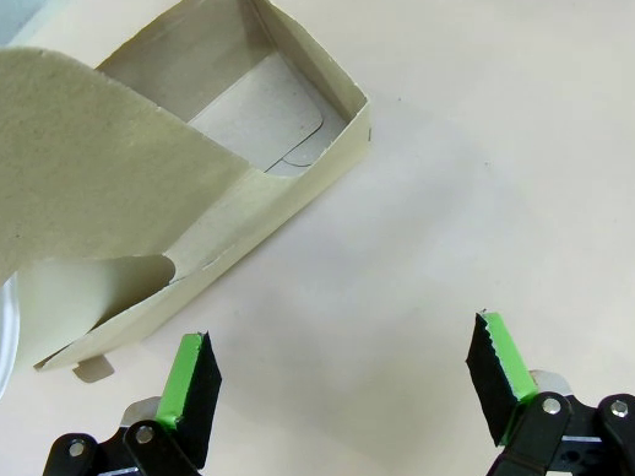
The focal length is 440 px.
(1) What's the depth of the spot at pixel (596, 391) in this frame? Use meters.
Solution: 0.217 meters
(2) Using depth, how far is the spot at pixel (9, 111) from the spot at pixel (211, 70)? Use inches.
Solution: 6.6 inches
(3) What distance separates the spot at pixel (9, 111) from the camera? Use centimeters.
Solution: 7.2 centimeters
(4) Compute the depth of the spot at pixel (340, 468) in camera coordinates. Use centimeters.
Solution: 23.8 centimeters
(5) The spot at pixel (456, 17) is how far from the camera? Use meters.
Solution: 0.237 meters
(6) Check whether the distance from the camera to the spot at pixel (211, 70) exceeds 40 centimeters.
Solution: no
